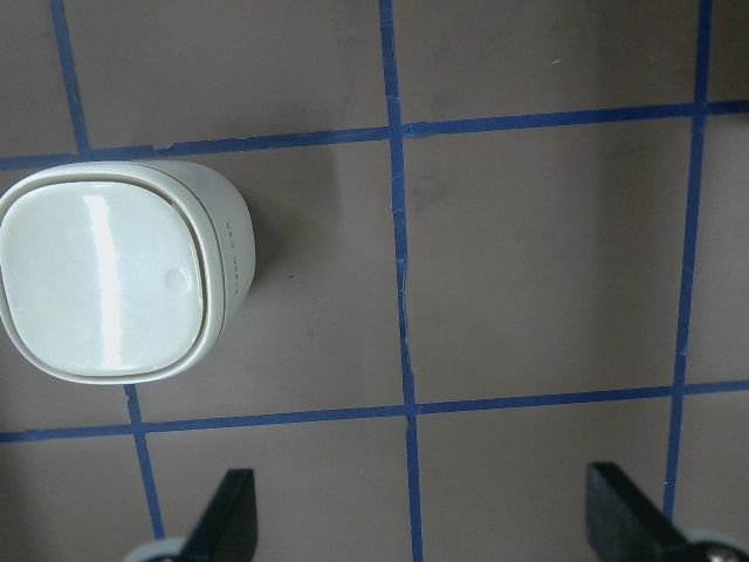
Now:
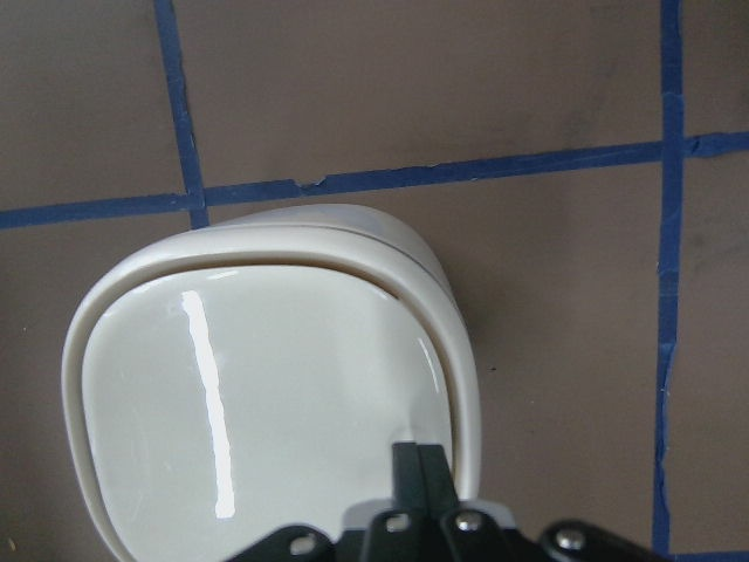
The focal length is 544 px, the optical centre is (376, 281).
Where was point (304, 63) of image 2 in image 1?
[156, 68]
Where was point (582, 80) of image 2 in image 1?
[335, 86]
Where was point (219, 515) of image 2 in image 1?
[77, 321]
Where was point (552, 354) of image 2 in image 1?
[330, 266]
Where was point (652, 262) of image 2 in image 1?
[388, 205]
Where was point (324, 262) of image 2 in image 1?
[126, 181]
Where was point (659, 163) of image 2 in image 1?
[387, 140]
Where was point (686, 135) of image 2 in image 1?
[403, 123]
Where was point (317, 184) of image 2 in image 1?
[168, 149]
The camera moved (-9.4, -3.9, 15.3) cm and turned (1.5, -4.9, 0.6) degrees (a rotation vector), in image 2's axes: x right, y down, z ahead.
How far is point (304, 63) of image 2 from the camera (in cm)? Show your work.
Match in image 1: (156, 68)
Lens distortion: small
Without the rotation = (156, 68) rotated by (-1.5, 4.9, -0.6) degrees = (208, 92)
Shift in x = 208 − 304 = -96 px
Pixels from centre = 208 − 376 = -168 px
Depth = (focal length × move right − pixels from centre × move ahead) ÷ shift = (544 × (-9.4) − (-168) × 15.3) ÷ (-96) = (-5113.6 − (-2570.4)) ÷ (-96) = -2543.2 ÷ (-96) = 26.5 cm
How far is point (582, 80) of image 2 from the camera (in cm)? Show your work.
Match in image 1: (335, 86)
Lens distortion: small
Without the rotation = (335, 86) rotated by (-1.5, 4.9, -0.6) degrees = (380, 103)
Shift in x = 380 − 582 = -202 px
Pixels from centre = 380 − 376 = 4 px
Depth = (focal length × move right − pixels from centre × move ahead) ÷ shift = (544 × (-9.4) − 4 × 15.3) ÷ (-202) = (-5113.6 − 61.2) ÷ (-202) = -5174.8 ÷ (-202) = 25.6 cm
